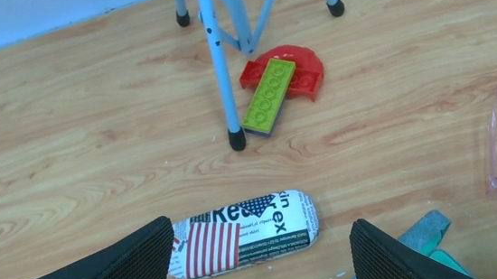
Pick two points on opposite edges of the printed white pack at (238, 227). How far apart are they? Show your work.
Real size ≈ 6.2 cm
Opposite edges: (232, 204), (249, 266)
Size in pixels = √((249 − 232)² + (266 − 204)²) = 64 px
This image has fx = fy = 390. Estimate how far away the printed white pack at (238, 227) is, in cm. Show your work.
Distance from the camera = focal length × real size ÷ size in pixels = 390 × 6.2 ÷ 64 = 37.8 cm
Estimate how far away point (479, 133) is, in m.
0.415
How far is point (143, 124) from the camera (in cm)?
50.9
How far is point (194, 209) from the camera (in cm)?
44.0
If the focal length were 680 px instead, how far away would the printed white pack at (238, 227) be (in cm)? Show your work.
Distance from the camera = focal length × real size ÷ size in pixels = 680 × 6.2 ÷ 64 = 65.9 cm
